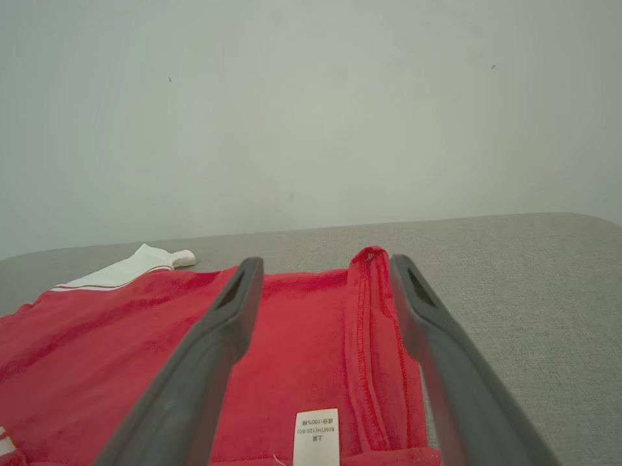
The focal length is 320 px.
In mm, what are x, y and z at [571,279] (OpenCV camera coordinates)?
(256, 44, 284)

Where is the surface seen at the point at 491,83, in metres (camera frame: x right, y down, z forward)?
(0.309, -0.258, 0.533)

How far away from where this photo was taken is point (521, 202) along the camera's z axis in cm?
59.7

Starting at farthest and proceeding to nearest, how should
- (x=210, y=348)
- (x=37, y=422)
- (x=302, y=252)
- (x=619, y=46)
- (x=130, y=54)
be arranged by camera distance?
(x=130, y=54) → (x=619, y=46) → (x=302, y=252) → (x=37, y=422) → (x=210, y=348)

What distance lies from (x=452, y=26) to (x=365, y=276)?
47.0 centimetres

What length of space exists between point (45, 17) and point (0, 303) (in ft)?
1.725

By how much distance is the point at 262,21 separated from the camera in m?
0.556

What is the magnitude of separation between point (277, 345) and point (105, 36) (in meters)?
0.658

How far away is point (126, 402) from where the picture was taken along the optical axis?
0.773 feet

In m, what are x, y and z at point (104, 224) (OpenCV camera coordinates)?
(-0.475, -0.019, 0.768)

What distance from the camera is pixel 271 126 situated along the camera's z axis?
2.037ft

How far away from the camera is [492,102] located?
0.544 meters

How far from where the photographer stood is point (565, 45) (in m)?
0.493

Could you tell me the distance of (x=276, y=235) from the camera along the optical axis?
1.571 ft

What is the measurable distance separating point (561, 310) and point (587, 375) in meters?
0.068

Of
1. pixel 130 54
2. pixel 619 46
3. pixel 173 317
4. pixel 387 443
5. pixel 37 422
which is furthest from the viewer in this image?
pixel 130 54

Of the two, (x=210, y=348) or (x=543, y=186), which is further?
(x=543, y=186)

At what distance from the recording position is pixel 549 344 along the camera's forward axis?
218 mm

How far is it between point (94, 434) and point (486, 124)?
0.670 metres

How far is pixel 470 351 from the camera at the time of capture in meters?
0.068

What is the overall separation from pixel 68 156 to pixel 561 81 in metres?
0.965

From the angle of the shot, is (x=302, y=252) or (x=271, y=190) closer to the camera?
(x=302, y=252)

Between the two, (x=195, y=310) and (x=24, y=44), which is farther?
(x=24, y=44)
